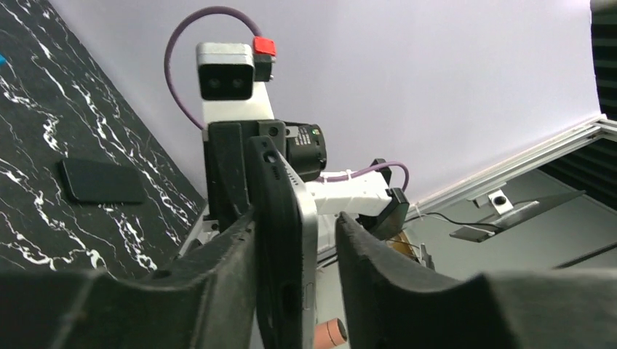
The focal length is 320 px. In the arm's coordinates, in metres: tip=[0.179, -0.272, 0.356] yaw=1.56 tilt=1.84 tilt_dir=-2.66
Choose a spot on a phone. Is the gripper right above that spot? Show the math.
Phone: at (287, 240)
Spot straight below the gripper: below the picture
Offset right in the picture ≈ 0.000 m
Offset up in the picture ≈ -0.018 m, ignoring height (the point only appears above the landing spot because of the viewpoint)
Picture right, in the arm's axes = (cos(yaw), sin(yaw)) = (cos(1.56), sin(1.56)) = (0.011, 1.000)
Picture up, in the arm's axes = (-sin(yaw), cos(yaw)) = (-1.000, 0.011)
Move = offset right × picture right + offset up × picture up = 0.000 × (0.011, 1.000) + (-0.018) × (-1.000, 0.011) = (0.018, 0.000) m
New position = tip + move = (0.179, -0.272) + (0.018, 0.000) = (0.197, -0.272) m
Length of the move = √(0.018² + 0.000²) = 0.018 m
Lined up (within 0.02 m)? 0.018 < 0.02, so yes
